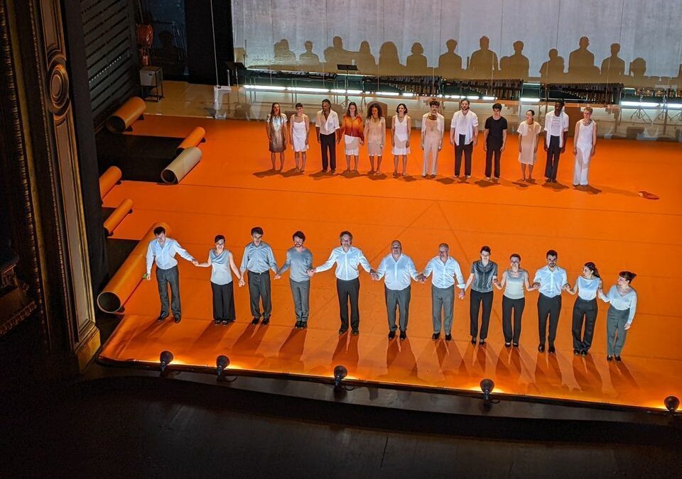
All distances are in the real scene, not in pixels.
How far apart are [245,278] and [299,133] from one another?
330 centimetres

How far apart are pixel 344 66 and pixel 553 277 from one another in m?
8.70

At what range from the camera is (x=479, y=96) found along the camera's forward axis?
56.2 feet

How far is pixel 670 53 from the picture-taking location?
54.9 ft

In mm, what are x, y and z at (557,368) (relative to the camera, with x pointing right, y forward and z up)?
(2407, 9938, -1439)

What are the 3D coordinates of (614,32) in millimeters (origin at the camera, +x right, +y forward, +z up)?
(5161, 16828, 3896)

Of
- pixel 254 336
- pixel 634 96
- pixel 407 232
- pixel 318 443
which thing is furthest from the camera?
pixel 634 96

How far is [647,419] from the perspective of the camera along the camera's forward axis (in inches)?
361

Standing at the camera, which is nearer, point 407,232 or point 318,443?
point 318,443

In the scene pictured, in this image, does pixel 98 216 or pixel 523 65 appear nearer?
pixel 98 216

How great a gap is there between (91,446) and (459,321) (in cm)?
448

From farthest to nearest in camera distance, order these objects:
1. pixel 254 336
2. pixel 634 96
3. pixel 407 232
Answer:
pixel 634 96 → pixel 407 232 → pixel 254 336

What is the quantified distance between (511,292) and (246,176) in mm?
5889

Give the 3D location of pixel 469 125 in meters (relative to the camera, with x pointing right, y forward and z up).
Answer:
(2.00, 13.95, 1.79)

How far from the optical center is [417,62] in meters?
17.7

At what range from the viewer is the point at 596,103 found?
16703mm

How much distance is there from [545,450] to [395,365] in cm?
199

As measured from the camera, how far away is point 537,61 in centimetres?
1727

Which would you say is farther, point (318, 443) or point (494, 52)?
point (494, 52)

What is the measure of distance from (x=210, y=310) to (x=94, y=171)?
7.21ft

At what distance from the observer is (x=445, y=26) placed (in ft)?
57.2

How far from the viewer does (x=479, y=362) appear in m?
10.1

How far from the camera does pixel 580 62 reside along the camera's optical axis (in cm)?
1712
